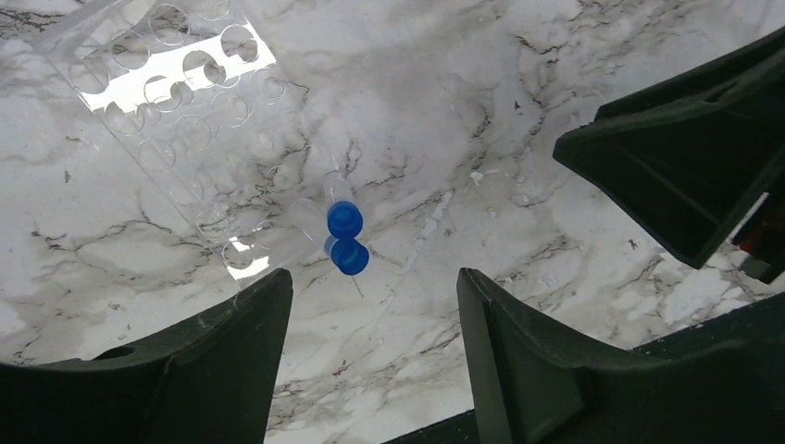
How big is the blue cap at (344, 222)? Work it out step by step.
True size ≈ 1.4 cm
Endpoints: (344, 201), (344, 238)
Size in pixels = 238 - 201 = 37 px
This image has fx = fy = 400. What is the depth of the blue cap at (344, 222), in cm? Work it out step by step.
Depth = focal length · true size / size in pixels = 400 · 1.4 / 37 = 15.1 cm
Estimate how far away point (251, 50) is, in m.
0.196
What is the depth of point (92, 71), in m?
0.186
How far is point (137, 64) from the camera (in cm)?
18.8
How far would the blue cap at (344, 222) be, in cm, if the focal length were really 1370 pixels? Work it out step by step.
Depth = focal length · true size / size in pixels = 1370 · 1.4 / 37 = 51.8 cm
